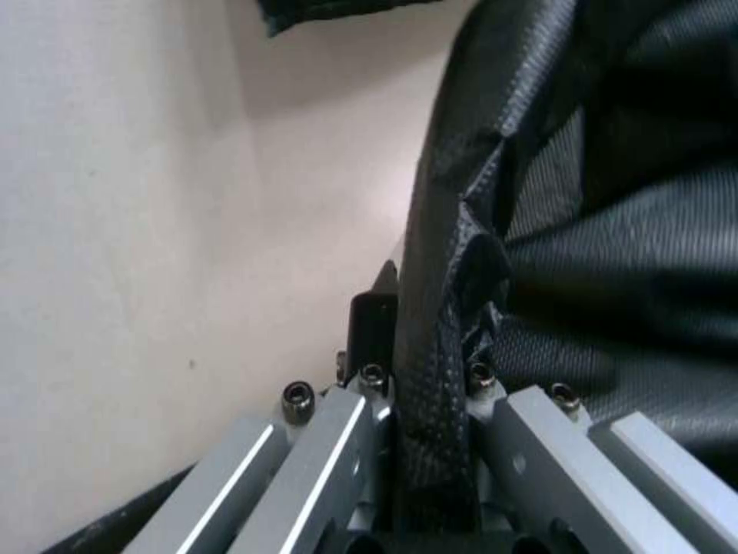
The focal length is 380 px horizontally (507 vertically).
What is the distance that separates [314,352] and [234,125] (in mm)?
214

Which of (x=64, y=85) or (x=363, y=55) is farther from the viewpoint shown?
(x=363, y=55)

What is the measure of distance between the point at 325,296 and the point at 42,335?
0.219 meters

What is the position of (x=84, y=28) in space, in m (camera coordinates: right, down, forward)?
(-0.146, -0.095, 0.189)

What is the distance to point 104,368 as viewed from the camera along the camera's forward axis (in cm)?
28.5

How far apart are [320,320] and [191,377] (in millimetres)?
127

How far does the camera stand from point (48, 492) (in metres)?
0.312

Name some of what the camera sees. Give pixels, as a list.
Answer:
- bag [439, 384]

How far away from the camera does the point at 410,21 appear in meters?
0.286

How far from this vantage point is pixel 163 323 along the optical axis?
0.966 feet

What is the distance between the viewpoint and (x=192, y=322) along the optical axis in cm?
30.8

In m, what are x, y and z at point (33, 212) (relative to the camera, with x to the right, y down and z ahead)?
(-0.195, -0.028, 0.215)

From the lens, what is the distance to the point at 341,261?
370 millimetres

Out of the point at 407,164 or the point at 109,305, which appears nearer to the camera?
the point at 109,305

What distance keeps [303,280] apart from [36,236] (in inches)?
7.52

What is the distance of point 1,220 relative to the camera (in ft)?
0.684

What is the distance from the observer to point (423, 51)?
11.98 inches

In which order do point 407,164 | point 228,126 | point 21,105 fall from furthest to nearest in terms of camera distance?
point 407,164 → point 228,126 → point 21,105
